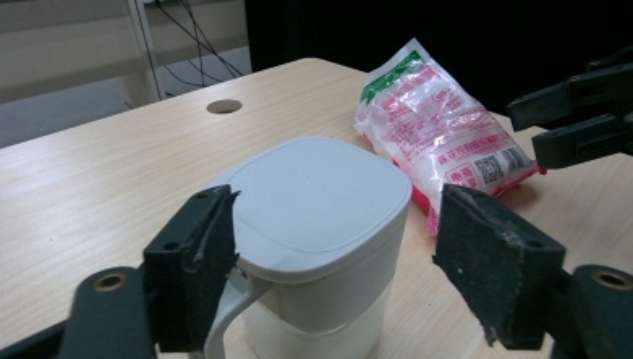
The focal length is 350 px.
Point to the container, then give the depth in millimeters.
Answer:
[314, 248], 127 millimeters

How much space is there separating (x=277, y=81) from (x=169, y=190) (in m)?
0.31

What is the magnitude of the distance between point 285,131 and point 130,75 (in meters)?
1.43

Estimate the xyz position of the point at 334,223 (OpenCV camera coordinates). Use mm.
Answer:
(7, 17, 136)

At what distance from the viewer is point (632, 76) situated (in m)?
0.23

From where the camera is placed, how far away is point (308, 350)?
0.17 meters

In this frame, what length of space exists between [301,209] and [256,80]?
48.5 cm

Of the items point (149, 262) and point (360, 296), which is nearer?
point (149, 262)

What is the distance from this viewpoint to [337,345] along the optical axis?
0.563 feet

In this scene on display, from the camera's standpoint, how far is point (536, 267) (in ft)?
0.22

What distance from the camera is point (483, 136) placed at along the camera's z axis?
0.31 metres

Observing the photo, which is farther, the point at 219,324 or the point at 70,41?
the point at 70,41

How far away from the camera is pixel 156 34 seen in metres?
1.52

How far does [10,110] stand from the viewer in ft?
5.88

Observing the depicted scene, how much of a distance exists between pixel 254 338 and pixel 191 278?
0.15 metres

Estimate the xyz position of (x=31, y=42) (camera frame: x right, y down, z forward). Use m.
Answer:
(-1.035, -0.497, 1.251)

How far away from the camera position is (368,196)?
0.15 metres
